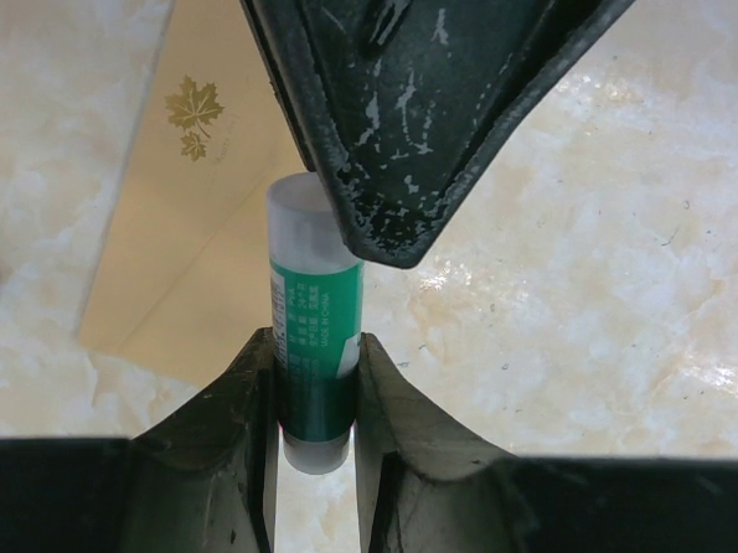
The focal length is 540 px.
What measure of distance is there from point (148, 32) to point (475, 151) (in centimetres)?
19.0

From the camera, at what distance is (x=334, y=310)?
0.104 metres

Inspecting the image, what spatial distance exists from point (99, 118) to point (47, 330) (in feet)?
0.326

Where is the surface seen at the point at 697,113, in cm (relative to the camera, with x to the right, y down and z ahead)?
(13.4, -6.7, 23.3)

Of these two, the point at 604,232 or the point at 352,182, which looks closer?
the point at 352,182

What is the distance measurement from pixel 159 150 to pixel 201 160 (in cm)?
1.8

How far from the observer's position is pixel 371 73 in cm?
6.7

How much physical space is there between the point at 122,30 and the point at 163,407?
16.6 centimetres

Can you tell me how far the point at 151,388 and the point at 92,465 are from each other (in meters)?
0.226

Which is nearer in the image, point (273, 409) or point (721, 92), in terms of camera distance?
point (273, 409)

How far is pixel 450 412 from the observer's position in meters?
0.253

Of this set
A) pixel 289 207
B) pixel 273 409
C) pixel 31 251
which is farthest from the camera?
pixel 31 251

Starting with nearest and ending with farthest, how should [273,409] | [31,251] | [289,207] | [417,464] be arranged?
[417,464] < [289,207] < [273,409] < [31,251]

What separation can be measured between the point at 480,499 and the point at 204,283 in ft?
0.670

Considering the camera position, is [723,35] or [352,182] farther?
[723,35]

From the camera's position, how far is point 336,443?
0.127 metres

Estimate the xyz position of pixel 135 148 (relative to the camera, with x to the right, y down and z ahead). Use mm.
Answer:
(-99, -54, 217)

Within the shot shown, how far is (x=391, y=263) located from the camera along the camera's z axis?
0.086 metres

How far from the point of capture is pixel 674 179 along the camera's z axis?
0.238 metres

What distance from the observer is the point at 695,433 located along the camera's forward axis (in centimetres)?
26.3

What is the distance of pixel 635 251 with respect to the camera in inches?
9.59

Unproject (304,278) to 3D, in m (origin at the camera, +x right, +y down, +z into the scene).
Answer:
(-0.012, 0.000, 0.099)

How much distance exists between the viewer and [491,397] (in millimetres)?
253
